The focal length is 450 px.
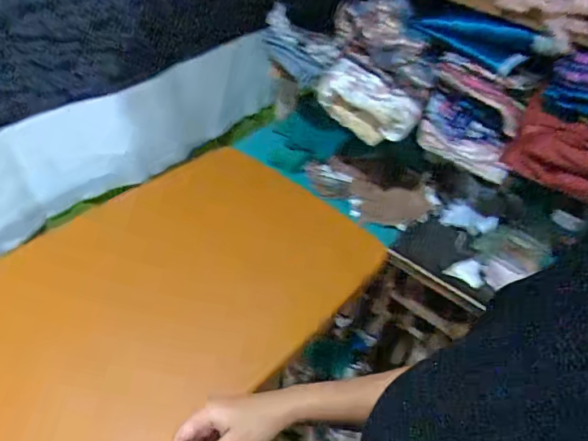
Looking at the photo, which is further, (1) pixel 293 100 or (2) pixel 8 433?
(1) pixel 293 100

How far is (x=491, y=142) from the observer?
0.817 metres

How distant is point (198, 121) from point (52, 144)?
401 mm

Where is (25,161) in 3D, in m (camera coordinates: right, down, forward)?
(-0.536, -0.118, 0.890)

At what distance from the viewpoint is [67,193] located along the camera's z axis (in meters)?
0.979

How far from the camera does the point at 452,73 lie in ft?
2.642

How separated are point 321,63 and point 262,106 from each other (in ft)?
0.994

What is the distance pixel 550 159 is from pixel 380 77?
334 mm

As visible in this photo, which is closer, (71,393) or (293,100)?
(71,393)

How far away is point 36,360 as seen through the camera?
0.670 metres

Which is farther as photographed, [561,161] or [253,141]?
[253,141]

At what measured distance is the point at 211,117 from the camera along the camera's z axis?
123.8cm

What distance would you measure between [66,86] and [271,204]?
47.2 centimetres

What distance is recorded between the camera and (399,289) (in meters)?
1.133

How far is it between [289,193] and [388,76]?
329mm

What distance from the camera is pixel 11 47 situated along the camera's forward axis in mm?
733

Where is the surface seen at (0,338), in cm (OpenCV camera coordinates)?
(-42.0, 16.9, 64.1)

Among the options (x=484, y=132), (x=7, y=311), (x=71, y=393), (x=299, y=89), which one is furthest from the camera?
(x=299, y=89)

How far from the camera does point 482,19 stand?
74.9 cm

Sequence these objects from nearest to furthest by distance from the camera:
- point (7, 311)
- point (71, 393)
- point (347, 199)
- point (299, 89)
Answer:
1. point (7, 311)
2. point (71, 393)
3. point (347, 199)
4. point (299, 89)

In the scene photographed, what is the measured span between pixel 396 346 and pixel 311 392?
1105 mm

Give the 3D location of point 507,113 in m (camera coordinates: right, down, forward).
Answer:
(0.376, -0.188, 0.785)

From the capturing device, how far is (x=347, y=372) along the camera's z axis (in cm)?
141.8
